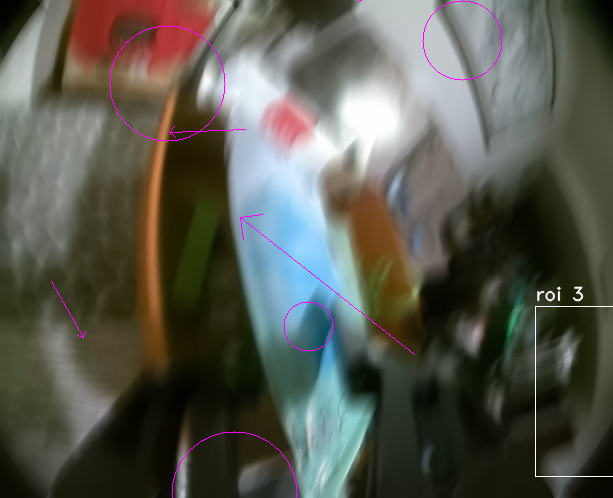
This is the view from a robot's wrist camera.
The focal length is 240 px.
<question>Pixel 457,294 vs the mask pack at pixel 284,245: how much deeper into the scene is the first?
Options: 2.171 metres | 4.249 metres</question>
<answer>2.171 metres</answer>
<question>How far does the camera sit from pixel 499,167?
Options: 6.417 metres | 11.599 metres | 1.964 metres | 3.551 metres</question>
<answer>1.964 metres</answer>
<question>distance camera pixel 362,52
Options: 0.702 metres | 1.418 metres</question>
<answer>0.702 metres</answer>
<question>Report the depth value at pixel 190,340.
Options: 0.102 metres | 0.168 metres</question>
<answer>0.168 metres</answer>
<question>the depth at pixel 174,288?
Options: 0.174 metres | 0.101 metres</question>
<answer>0.174 metres</answer>
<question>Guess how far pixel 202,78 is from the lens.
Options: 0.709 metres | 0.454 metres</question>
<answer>0.454 metres</answer>
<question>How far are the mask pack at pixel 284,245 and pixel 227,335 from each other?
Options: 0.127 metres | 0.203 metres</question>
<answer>0.127 metres</answer>
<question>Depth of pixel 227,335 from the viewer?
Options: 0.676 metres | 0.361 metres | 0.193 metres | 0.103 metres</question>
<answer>0.193 metres</answer>
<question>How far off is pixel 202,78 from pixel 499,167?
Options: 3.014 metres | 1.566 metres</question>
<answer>3.014 metres</answer>
